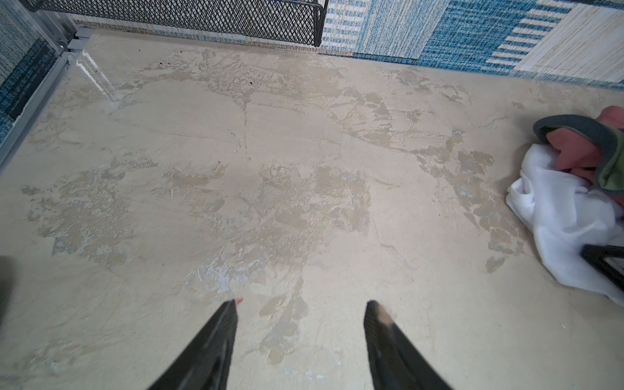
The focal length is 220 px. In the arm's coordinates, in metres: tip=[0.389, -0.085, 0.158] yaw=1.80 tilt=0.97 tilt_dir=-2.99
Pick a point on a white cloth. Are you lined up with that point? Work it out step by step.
White cloth: pixel (560, 221)
Going straight down, the gripper lands at: (282, 315)
Offset right in the image: about 0.339 m
Offset up in the image: about 0.094 m
Image right, in the arm's axes = (cos(yaw), sin(yaw)) = (cos(1.80), sin(1.80)) = (-0.227, 0.974)
Image up, in the arm's axes = (-sin(yaw), cos(yaw)) = (-0.974, -0.227)
Move = offset right * image right + offset up * image up = 0.339 * (-0.227, 0.974) + 0.094 * (-0.974, -0.227) = (-0.169, 0.309) m
Target = tip + move = (0.389, -0.085) + (-0.169, 0.309) = (0.220, 0.224) m
Distance to move = sqrt((-0.169)^2 + 0.309^2) = 0.352 m
Lined up (within 0.02 m)? 0.352 >= 0.02, so no
